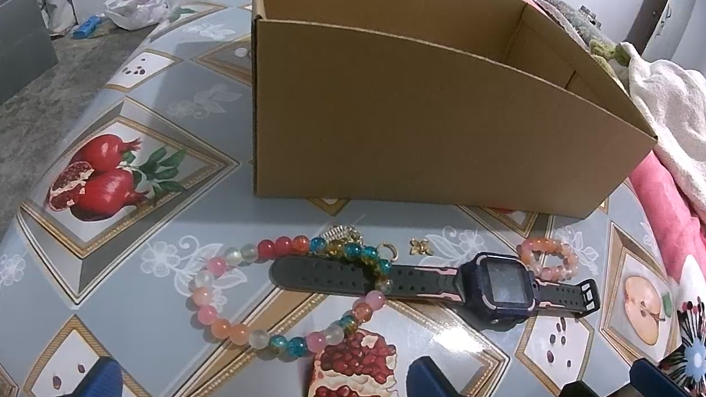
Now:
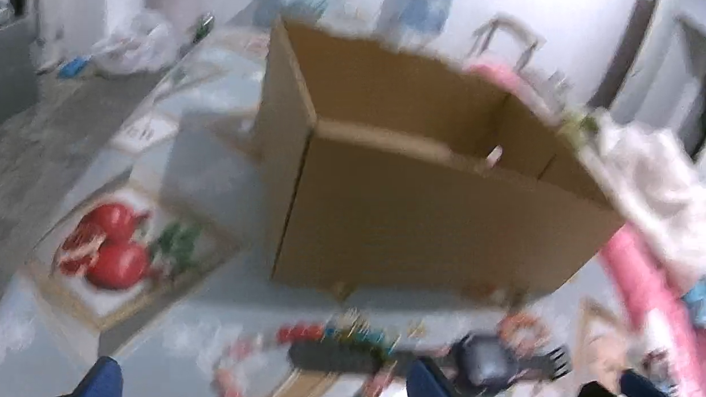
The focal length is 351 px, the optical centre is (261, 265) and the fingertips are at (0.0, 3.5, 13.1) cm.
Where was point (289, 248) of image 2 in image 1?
[262, 153]
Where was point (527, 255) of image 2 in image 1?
[549, 174]
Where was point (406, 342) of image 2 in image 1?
[406, 259]
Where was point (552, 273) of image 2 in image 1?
[579, 197]
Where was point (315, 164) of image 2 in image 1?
[268, 53]
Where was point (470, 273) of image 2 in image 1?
[481, 190]
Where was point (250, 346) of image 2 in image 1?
[228, 262]
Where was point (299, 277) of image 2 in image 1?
[283, 188]
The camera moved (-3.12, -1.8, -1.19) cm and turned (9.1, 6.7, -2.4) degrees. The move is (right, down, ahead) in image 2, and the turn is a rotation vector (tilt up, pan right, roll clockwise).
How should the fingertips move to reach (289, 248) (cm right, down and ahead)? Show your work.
Match in image 1: (262, 153)
Lens distortion: small
Corrected for the turn = (262, 153) rotated by (-9.1, -6.7, 2.4) degrees = (225, 211)
Parallax in x = 225 − 289 = -64 px
Pixels from centre = 225 − 261 = -36 px
Depth = (focal length × move right − pixels from centre × move ahead) / parallax = (351 × (-3.12) − (-36) × (-1.19)) / (-64) = (-1095.12 − 42.84) / (-64) = -1137.96 / (-64) = 17.8 cm
Right of the camera = (x − centre x) × depth / focal length = (289 − 261) × 17.8 / 351 = 1.4 cm
Down from the camera = (y − centre y) × depth / focal length = (248 − 265) × 17.8 / 351 = -0.9 cm
Offset = (right, down, depth) − fingertips = (1.4, -0.9, 17.8) − (0.0, 3.5, 13.1) = (1.4, -4.4, 4.7) cm
Is that point where the fingertips would close? no
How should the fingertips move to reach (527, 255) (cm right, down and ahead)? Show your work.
Match in image 1: (549, 174)
Lens distortion: too large to triangulate
Depth ≈ 19.3 cm
Right of the camera ≈ 18.7 cm
Down from the camera ≈ -0.7 cm
Offset = (right, down, depth) − fingertips = (18.7, -0.7, 19.3) − (0.0, 3.5, 13.1) = (18.7, -4.2, 6.2) cm
Is that point where the fingertips would close? no
